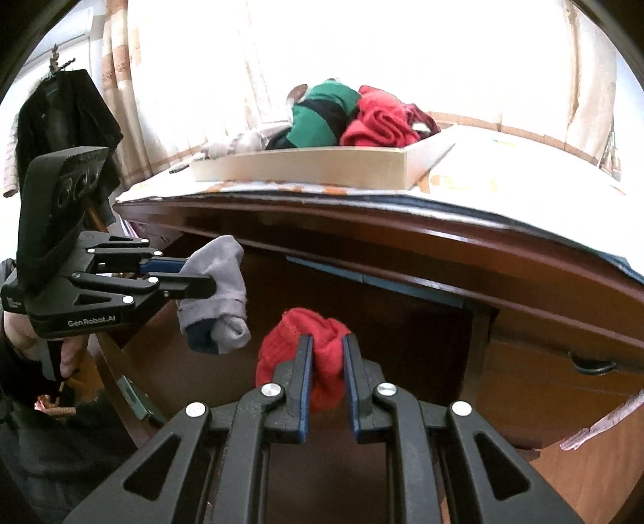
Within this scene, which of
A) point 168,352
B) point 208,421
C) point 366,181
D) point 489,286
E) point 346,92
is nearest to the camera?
point 208,421

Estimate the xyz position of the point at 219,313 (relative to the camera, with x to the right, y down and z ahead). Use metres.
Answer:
(-0.077, 0.026, 0.166)

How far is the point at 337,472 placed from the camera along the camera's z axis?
0.15 meters

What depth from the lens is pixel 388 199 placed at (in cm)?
14.8

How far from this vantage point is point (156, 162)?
1119 millimetres

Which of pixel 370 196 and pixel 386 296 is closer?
pixel 370 196

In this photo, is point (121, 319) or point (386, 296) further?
point (386, 296)

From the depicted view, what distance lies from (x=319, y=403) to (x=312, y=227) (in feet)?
0.38

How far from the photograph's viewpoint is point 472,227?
120 mm

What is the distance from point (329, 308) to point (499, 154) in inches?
12.09

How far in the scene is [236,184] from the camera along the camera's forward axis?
0.748 ft

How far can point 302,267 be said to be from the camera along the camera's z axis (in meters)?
0.37

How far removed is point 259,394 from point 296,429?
0.02 m

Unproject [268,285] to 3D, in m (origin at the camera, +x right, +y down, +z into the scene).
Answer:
(-0.083, 0.010, 0.354)

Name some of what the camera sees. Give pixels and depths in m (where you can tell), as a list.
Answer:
- grey underwear [219,290]: 0.175 m
- handle [592,367]

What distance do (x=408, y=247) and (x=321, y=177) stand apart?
0.287 ft

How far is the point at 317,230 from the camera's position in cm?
17.4

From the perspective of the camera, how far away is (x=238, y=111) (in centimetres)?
74.3
